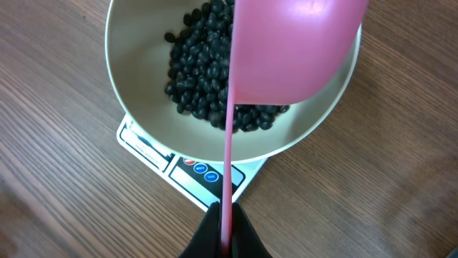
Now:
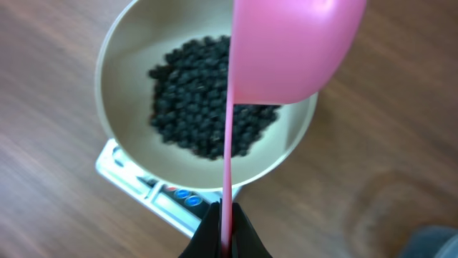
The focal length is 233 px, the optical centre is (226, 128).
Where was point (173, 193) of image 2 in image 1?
[191, 167]
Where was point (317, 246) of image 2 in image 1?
[347, 235]
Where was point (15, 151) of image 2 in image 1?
[43, 120]
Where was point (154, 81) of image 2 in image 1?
[171, 45]
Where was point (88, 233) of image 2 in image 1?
[109, 203]
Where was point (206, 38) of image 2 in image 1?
out of view
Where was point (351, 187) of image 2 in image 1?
[394, 172]
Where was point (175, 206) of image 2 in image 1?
[192, 182]
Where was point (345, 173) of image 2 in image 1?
[387, 155]
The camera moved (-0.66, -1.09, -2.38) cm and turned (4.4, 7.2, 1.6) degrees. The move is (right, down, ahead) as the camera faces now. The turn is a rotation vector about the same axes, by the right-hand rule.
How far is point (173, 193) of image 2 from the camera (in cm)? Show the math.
Match in image 1: (191, 167)
Lens distortion: small
With the camera's turn undone = (191, 167) rotated by (-4.4, -7.2, -1.6) degrees = (161, 188)
Parallax in x = 161 - 173 = -12 px
Pixels from centre = 161 - 226 = -65 px
Depth = (focal length * move right - pixels from centre * move ahead) / parallax = (233 * (-0.66) - (-65) * (-2.38)) / (-12) = (-153.78 - 154.7) / (-12) = -308.48 / (-12) = 25.7 cm
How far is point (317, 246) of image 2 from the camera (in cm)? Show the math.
Match in image 1: (347, 235)
Lens distortion: small
With the camera's turn undone = (347, 235) rotated by (-4.4, -7.2, -1.6) degrees = (319, 248)
Parallax in x = 319 - 317 = 2 px, too small to triangulate
Estimated depth ≈ 26.6 cm
